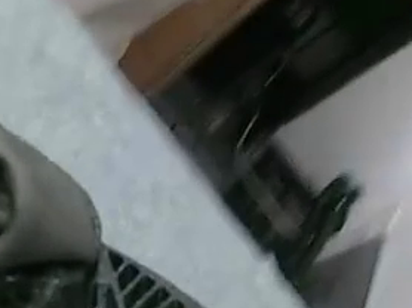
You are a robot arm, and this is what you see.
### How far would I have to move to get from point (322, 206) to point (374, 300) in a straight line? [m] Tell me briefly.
It's about 0.36m.

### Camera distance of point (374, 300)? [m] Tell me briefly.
The depth is 1.28m.

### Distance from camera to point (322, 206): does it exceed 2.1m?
No.

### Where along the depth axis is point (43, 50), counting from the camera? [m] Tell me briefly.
I'd estimate 0.57m.

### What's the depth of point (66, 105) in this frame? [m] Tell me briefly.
Its depth is about 0.56m.

